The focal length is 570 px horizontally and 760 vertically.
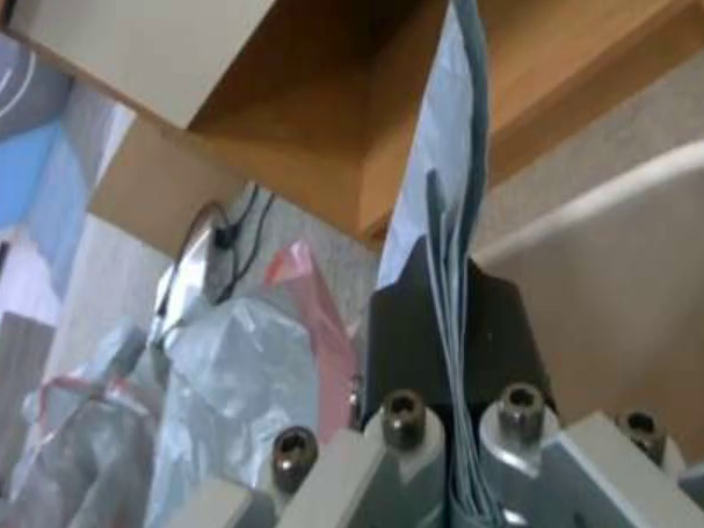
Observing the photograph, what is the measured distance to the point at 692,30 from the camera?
0.426 m

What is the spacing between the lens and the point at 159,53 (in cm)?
47.1

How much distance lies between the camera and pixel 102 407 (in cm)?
101.4

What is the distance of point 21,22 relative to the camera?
0.448m

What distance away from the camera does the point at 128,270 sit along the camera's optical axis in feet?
5.745

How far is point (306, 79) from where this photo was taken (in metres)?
0.646

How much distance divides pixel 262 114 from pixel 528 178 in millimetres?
275

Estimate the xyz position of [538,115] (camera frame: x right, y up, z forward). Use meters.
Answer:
(0.173, 0.103, 0.509)

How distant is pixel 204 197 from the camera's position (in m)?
1.180

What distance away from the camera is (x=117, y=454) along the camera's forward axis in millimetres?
950

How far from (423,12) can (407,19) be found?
1.16 inches

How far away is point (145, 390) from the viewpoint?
1006mm

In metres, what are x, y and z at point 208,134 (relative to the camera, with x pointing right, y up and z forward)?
(-0.135, 0.093, 0.541)

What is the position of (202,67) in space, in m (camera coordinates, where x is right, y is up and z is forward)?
(-0.126, 0.125, 0.481)
